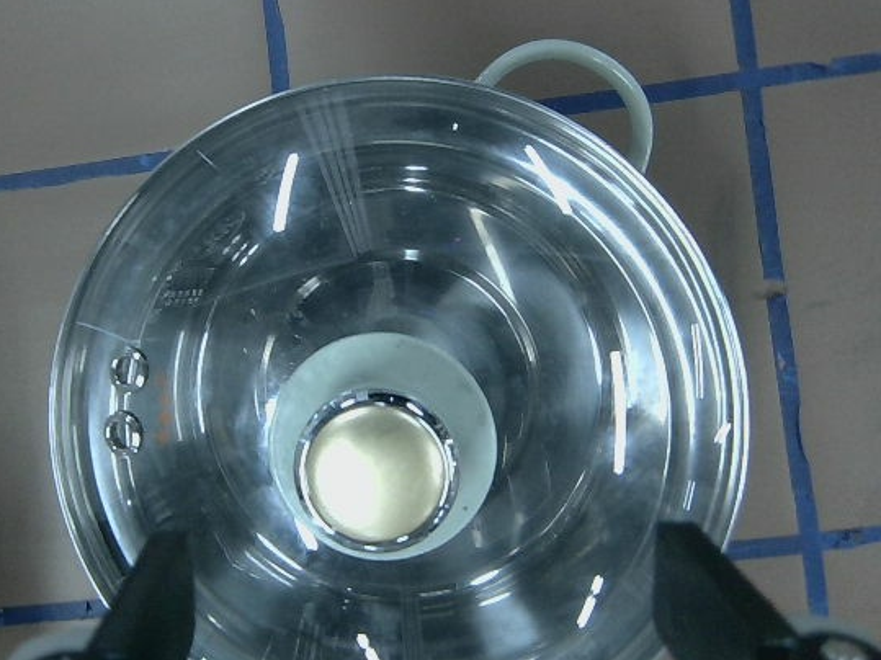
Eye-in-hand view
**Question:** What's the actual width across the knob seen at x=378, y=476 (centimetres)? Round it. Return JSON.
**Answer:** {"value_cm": 7}

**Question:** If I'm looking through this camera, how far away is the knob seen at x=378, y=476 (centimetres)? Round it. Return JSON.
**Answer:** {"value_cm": 20}

